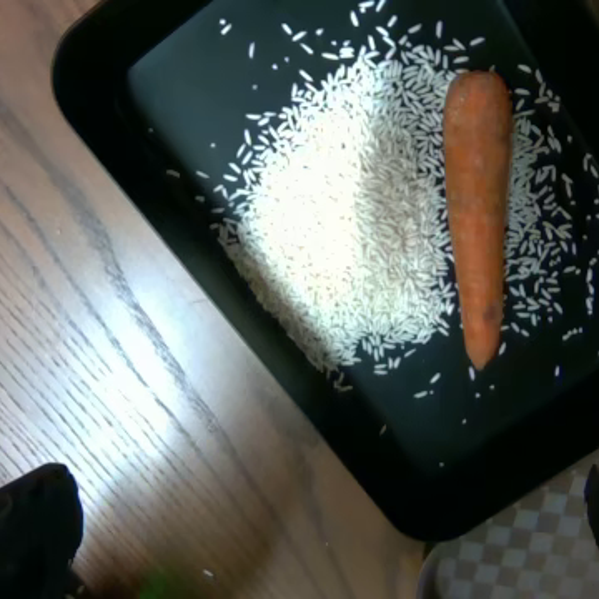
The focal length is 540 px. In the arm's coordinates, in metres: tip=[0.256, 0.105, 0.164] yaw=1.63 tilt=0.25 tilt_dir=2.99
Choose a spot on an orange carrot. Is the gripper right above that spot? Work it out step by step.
Orange carrot: at (476, 102)
Where the gripper would land: (309, 296)
Offset right in the image ~ 0.066 m
Offset up in the image ~ 0.086 m
Image right, in the arm's axes = (cos(yaw), sin(yaw)) = (cos(1.63), sin(1.63)) = (-0.059, 0.998)
Image up, in the arm's axes = (-sin(yaw), cos(yaw)) = (-0.998, -0.059)
Move = offset right * image right + offset up * image up = 0.066 * (-0.059, 0.998) + 0.086 * (-0.998, -0.059) = (-0.090, 0.061) m
New position = tip + move = (0.256, 0.105) + (-0.090, 0.061) = (0.166, 0.166) m
Distance to move = sqrt((-0.090)**2 + 0.061**2) = 0.109 m
Lined up (within 0.02 m)? 0.109 >= 0.02, so no
